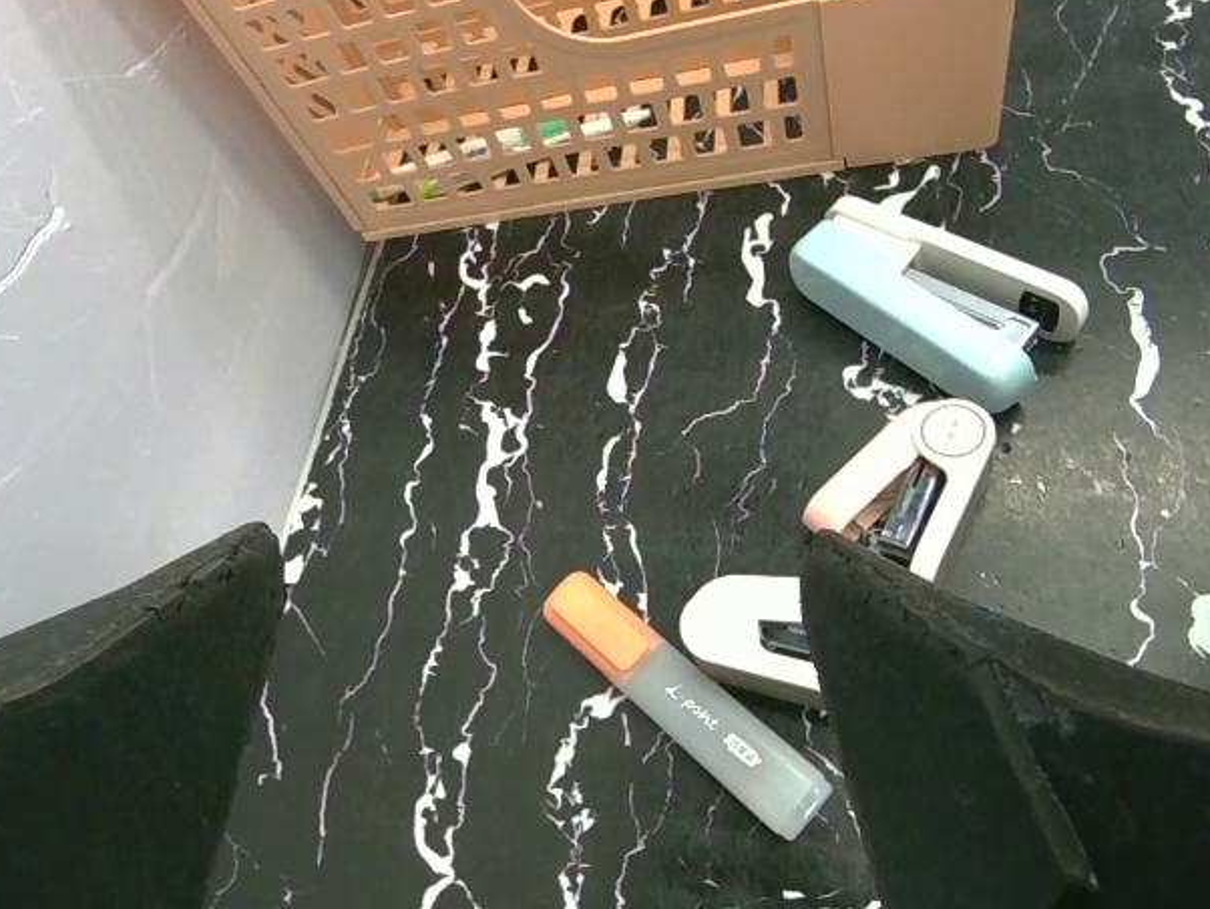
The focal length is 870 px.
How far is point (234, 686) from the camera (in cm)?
12.2
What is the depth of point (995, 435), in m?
0.314
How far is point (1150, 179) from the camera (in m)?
0.342
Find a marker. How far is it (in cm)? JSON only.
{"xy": [686, 704], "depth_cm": 29.0}
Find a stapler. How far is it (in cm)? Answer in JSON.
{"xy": [939, 302], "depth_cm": 31.4}
